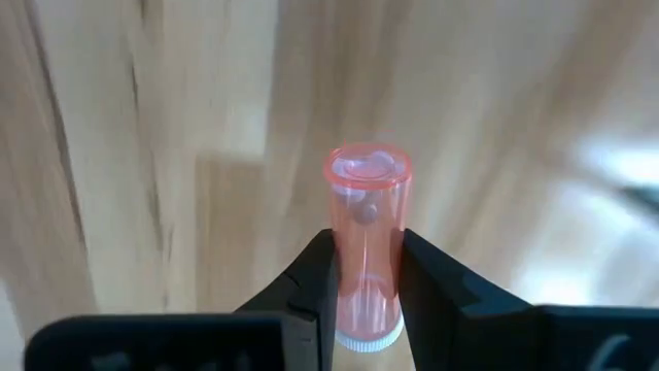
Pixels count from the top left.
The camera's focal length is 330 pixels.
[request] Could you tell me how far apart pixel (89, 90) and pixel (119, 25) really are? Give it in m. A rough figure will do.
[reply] about 0.03 meters
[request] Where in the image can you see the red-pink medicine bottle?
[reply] (368, 206)
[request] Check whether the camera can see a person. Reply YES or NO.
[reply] NO
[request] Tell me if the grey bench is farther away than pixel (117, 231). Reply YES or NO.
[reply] The camera can't see the grey bench from here.
